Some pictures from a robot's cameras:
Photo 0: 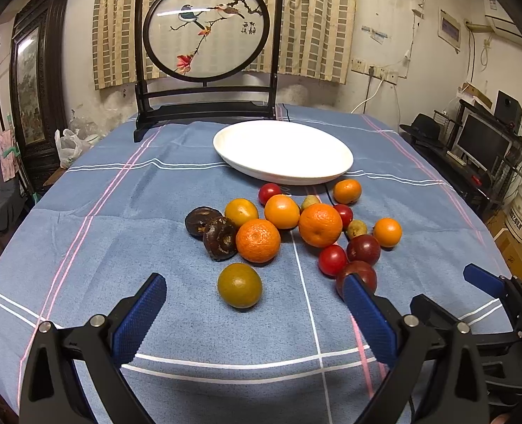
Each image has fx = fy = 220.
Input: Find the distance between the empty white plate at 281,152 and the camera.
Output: I'd say 406 millimetres.
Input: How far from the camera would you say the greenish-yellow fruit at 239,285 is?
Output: Looks like 164 millimetres.
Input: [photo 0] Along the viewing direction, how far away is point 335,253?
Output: That's 202 millimetres.
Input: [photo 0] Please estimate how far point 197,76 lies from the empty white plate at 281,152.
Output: My estimate is 288 millimetres.
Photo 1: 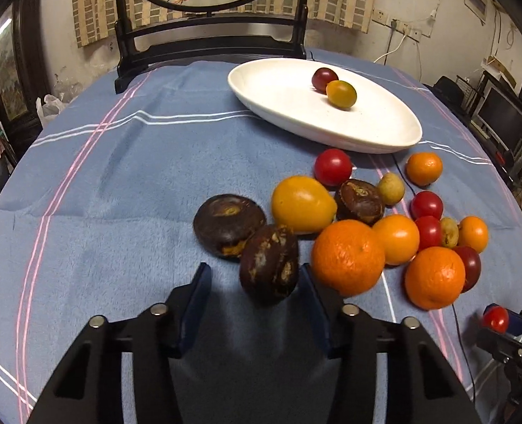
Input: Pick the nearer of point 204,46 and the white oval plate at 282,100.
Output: Pretty sure it's the white oval plate at 282,100.
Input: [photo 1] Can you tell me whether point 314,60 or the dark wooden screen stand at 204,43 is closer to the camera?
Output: The dark wooden screen stand at 204,43, by the look of it.
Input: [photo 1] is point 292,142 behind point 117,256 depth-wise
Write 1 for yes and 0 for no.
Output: 1
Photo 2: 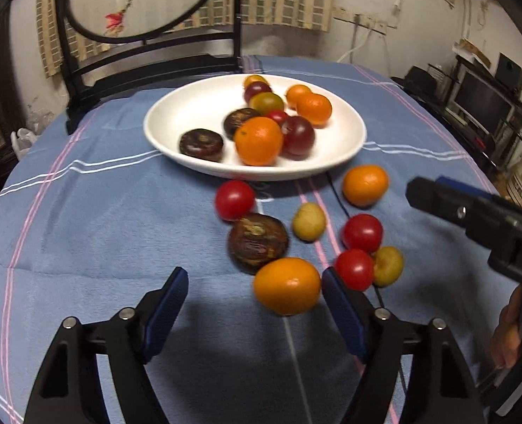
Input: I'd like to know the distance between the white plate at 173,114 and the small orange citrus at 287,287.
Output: Approximately 247 millimetres.
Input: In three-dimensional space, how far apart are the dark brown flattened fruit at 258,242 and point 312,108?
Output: Estimated: 179 millimetres.
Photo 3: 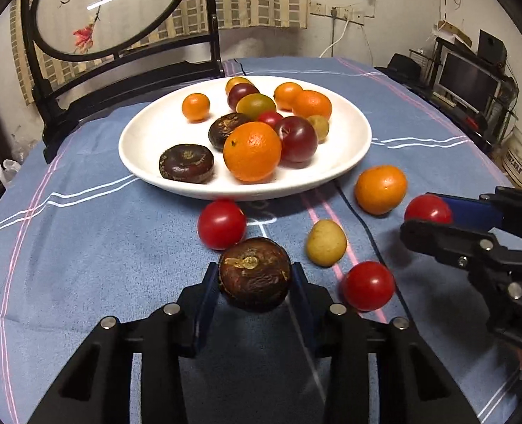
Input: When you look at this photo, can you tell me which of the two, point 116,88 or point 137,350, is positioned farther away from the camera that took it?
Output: That's point 116,88.
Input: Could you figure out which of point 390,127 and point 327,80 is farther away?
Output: It's point 327,80.
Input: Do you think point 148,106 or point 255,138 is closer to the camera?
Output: Going with point 255,138.
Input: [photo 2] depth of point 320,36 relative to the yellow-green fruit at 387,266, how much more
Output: Estimated 668 millimetres.
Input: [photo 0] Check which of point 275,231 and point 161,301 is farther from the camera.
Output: That would be point 275,231.
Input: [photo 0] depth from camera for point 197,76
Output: Roughly 435 millimetres from the viewpoint.
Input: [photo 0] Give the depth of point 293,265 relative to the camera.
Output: Roughly 220 millimetres.
